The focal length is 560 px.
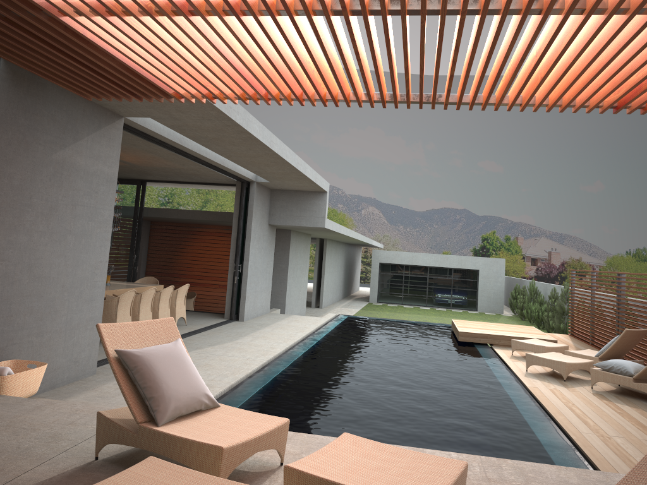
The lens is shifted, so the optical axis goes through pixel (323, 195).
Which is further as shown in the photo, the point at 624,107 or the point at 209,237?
the point at 209,237

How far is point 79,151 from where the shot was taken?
637cm

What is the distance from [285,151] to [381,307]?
61.4ft

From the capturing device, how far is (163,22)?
3621 mm

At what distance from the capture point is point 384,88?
4.87 metres

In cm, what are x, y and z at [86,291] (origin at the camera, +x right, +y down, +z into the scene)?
(-282, 114, 665)

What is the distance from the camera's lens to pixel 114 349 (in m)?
3.57

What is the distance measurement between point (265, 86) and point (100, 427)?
2876mm

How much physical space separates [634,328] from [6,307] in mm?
10320

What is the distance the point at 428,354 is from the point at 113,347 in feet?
24.9

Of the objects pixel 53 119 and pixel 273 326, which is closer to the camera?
pixel 53 119

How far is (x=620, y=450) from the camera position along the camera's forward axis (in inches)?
212

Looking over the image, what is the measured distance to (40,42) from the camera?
411 cm

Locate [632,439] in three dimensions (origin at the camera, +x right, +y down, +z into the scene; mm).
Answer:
(3196, 2524, 5769)

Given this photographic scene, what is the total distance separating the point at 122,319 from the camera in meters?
9.00

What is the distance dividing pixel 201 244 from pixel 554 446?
14.0 metres

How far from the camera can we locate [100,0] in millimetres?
3298

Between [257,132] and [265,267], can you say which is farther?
[265,267]

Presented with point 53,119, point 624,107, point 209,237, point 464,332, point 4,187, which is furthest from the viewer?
point 209,237

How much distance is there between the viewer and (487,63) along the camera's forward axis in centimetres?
388

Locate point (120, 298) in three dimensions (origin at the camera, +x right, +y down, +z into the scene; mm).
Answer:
(-3232, 1635, 8884)

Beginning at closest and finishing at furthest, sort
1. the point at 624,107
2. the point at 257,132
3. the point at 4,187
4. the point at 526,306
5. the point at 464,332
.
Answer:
the point at 624,107
the point at 4,187
the point at 257,132
the point at 464,332
the point at 526,306

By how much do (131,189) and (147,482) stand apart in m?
12.8
